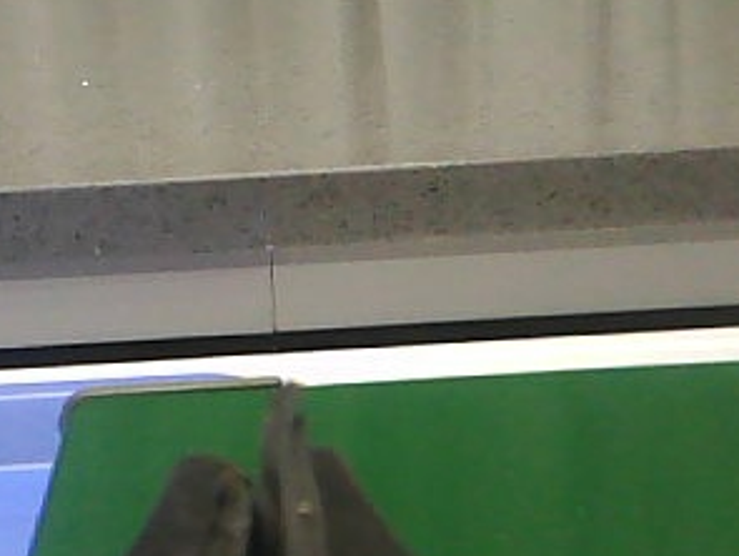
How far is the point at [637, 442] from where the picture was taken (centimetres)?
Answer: Roughly 40 centimetres.
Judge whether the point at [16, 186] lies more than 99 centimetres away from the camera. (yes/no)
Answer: No
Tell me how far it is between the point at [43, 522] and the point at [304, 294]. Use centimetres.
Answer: Roughly 27 centimetres in a straight line.
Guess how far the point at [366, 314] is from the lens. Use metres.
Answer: That's 0.63 metres.
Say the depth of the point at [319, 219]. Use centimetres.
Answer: 60 centimetres, roughly.
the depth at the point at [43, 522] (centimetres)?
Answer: Depth: 37 centimetres.
